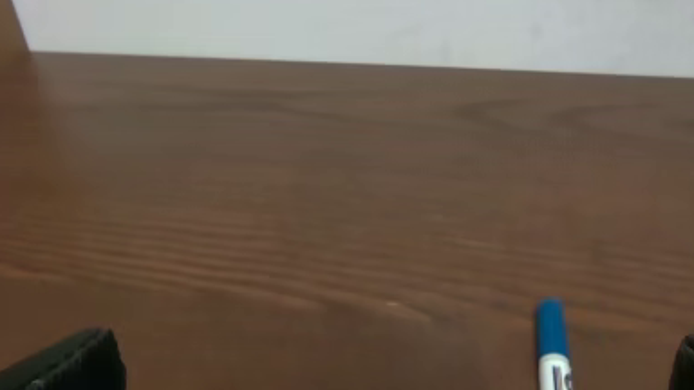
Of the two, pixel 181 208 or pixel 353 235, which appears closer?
pixel 353 235

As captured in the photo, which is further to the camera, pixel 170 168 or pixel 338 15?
pixel 338 15

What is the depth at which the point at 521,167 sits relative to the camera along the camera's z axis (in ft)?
1.459

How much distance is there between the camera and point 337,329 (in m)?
0.325

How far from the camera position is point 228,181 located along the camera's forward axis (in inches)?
18.13

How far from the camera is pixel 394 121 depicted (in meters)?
0.519

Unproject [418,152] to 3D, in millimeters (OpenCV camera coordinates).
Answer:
(58, -35, 472)

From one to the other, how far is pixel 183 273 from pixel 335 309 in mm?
103

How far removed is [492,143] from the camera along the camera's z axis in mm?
476

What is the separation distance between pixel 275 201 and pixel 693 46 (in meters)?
0.424

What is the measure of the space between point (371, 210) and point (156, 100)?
29.8 centimetres

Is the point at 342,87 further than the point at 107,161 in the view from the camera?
Yes

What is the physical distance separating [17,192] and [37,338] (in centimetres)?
17.4

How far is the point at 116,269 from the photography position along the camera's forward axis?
0.382 meters

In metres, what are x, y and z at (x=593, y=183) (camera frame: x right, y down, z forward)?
(0.182, -0.009, 0.419)

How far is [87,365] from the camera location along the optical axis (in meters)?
0.096

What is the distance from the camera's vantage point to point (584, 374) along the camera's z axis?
287 mm

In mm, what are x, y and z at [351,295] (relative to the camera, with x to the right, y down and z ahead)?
(3, 58, 345)

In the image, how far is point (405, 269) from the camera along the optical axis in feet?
1.178

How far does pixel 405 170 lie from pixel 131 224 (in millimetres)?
202

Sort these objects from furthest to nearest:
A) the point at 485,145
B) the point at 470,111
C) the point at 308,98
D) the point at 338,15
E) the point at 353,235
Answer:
the point at 338,15 → the point at 308,98 → the point at 470,111 → the point at 485,145 → the point at 353,235

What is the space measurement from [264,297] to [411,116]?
9.58 inches

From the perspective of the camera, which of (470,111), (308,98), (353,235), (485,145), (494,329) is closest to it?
(494,329)
